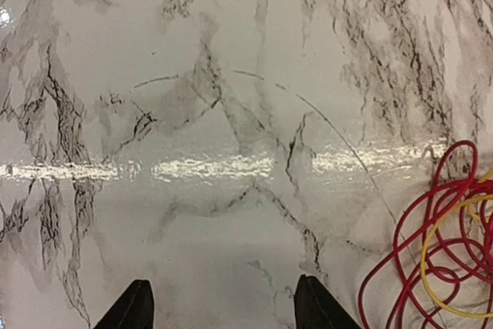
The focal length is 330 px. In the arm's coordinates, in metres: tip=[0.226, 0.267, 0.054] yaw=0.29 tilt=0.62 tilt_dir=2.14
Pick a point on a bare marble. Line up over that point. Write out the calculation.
Bare marble: pixel (228, 83)
Spot straight below the gripper: (244, 260)
Error right in the image ≈ -0.006 m
Error up in the image ≈ 0.078 m
Image right, in the arm's axes = (cos(yaw), sin(yaw)) = (cos(0.29), sin(0.29)) = (0.958, 0.286)
Image up, in the arm's axes = (-sin(yaw), cos(yaw)) = (-0.286, 0.958)
Move = error right × image right + error up × image up = -0.006 × (0.958, 0.286) + 0.078 × (-0.286, 0.958) = (-0.028, 0.073) m
Target = tip + move = (0.226, 0.267) + (-0.028, 0.073) = (0.198, 0.340) m
Length of the move = √((-0.028)² + 0.073²) = 0.078 m
Lined up already (within 0.02 m)? 0.078 ≥ 0.02, so no
